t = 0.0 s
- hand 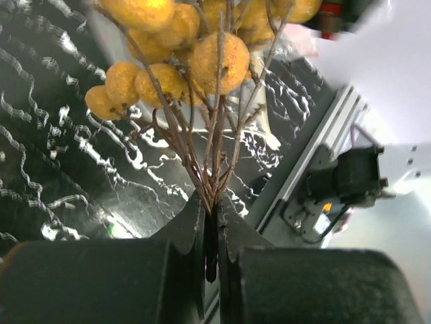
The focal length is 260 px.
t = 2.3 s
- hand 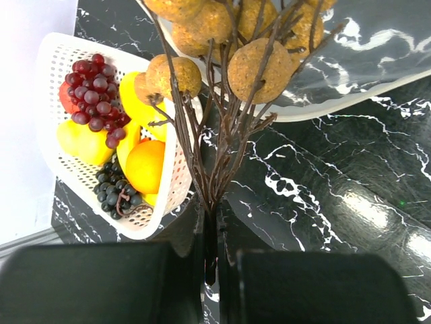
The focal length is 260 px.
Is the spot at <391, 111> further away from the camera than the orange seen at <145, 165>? no
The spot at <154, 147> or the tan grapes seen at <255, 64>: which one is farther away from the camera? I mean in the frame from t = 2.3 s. the spot at <154, 147>
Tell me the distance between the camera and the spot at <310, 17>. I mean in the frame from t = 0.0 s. 15.2 centimetres
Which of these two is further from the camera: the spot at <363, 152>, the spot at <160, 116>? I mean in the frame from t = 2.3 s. the spot at <160, 116>
